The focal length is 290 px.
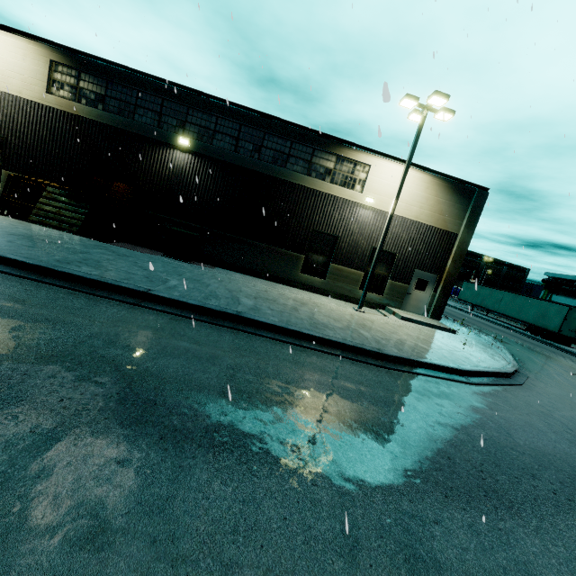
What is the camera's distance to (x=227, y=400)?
167 inches

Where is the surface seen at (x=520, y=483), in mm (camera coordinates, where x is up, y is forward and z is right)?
(-2971, 4371, 3531)

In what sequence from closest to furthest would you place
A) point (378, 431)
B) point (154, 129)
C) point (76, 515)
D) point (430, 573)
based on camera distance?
point (76, 515)
point (430, 573)
point (378, 431)
point (154, 129)

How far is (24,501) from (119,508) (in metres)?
0.68

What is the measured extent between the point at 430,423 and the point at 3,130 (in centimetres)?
2090

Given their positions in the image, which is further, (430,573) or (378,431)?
(378,431)

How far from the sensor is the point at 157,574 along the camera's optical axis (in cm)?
203

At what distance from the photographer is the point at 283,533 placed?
2568mm

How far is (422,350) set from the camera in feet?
32.0

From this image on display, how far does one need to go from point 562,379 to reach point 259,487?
53.4 feet

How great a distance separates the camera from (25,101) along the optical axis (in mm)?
13602

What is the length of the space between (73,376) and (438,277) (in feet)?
56.3

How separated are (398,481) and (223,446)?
2.25 m

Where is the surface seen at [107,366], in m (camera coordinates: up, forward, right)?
(-1.15, 4.21, -2.64)

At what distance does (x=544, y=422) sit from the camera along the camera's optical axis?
7.22 meters

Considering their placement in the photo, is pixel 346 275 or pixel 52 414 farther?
pixel 346 275

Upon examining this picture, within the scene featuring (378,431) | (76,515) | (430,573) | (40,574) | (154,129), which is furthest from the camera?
(154,129)

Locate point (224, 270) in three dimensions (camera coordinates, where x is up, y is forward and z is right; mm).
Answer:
(928, 15234, -3356)

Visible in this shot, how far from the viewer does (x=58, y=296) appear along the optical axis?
6.14m

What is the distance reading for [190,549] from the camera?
223 centimetres

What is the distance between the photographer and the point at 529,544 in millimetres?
3270

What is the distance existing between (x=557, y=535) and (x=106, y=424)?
5556 millimetres
